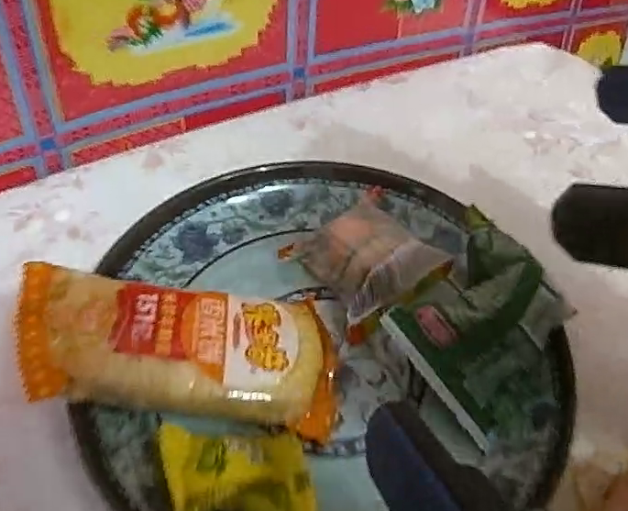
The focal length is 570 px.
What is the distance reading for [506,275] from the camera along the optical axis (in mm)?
173

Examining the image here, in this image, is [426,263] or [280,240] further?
[280,240]

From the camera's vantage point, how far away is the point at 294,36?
293 mm

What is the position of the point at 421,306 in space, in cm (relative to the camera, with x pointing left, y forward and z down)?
(-3.6, 18.2, 1.6)

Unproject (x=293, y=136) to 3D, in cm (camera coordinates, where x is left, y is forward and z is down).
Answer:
(0.9, 28.1, -6.0)

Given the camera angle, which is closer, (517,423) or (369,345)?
(517,423)

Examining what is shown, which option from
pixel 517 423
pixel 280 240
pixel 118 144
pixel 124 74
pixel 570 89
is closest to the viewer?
pixel 517 423

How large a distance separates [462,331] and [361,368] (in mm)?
40

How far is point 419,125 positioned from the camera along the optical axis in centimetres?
30.0

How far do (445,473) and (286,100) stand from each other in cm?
26.7

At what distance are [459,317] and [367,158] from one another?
0.403ft

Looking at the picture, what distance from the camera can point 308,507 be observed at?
0.491ft

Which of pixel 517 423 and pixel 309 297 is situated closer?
pixel 517 423

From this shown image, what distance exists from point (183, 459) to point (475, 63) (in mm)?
315

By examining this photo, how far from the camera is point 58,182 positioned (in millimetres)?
242

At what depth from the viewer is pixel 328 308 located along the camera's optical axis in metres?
0.210

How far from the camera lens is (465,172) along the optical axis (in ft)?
0.912

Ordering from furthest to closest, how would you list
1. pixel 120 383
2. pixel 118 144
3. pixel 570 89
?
pixel 570 89
pixel 118 144
pixel 120 383

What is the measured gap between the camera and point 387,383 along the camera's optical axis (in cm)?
19.2

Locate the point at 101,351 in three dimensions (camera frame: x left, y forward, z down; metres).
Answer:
(0.060, 0.151, 0.028)

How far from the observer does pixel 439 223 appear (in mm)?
233

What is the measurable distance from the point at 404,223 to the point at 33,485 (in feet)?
0.570

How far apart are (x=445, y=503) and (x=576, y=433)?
5.31 inches
